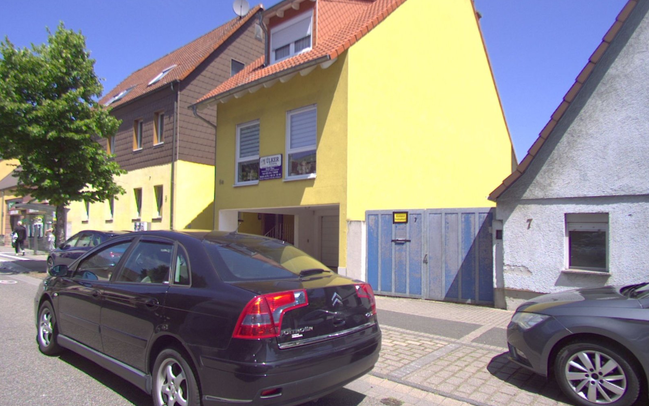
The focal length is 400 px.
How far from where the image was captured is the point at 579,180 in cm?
742

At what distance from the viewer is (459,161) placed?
631 inches

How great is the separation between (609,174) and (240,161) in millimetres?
9662

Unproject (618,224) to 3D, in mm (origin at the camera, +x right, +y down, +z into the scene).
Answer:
(4935, 358, 7065)

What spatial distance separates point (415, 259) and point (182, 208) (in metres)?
9.74

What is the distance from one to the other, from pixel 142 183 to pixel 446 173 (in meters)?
12.4

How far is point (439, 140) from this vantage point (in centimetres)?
1461

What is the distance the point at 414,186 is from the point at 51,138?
11.0m

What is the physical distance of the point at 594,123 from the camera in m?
7.35

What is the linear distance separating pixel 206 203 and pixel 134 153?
177 inches

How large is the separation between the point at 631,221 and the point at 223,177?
10653 mm

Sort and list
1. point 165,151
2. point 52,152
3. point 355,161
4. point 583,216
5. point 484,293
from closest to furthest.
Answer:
1. point 583,216
2. point 484,293
3. point 355,161
4. point 52,152
5. point 165,151

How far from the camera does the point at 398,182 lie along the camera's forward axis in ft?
40.0

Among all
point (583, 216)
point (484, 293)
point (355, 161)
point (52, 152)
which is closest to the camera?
point (583, 216)

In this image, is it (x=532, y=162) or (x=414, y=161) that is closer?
(x=532, y=162)

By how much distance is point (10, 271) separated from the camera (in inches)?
539

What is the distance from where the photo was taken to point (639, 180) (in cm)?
692

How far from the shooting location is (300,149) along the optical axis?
11.6 meters

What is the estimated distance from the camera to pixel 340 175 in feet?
33.9

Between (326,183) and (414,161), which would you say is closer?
(326,183)

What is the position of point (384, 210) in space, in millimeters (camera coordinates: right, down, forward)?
(1670, 206, 11501)

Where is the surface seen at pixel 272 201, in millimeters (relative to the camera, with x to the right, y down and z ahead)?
(-1519, -50, 11817)
